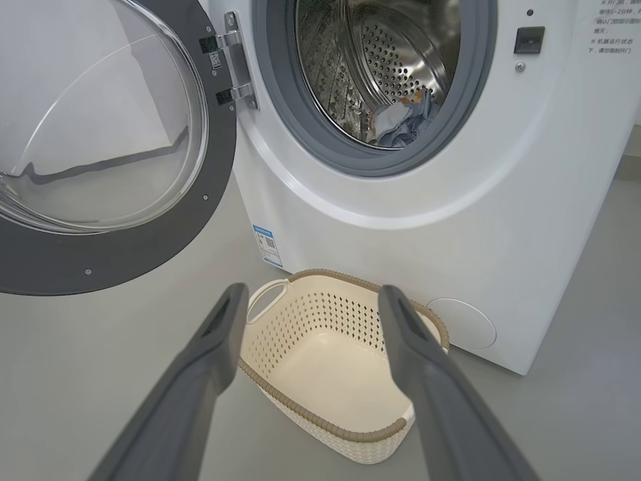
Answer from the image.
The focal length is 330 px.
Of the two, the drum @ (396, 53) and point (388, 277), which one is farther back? For the drum @ (396, 53) versus point (388, 277), the deeper object is the drum @ (396, 53).
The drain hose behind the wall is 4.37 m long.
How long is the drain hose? 4.37 m
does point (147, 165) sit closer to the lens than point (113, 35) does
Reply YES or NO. NO
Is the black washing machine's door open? The door is open, but the washing machine is white, not black.
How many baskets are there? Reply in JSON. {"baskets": 1}
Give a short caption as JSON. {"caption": "A gripper above a cream laundry basket in front of an open front-loading washer"}
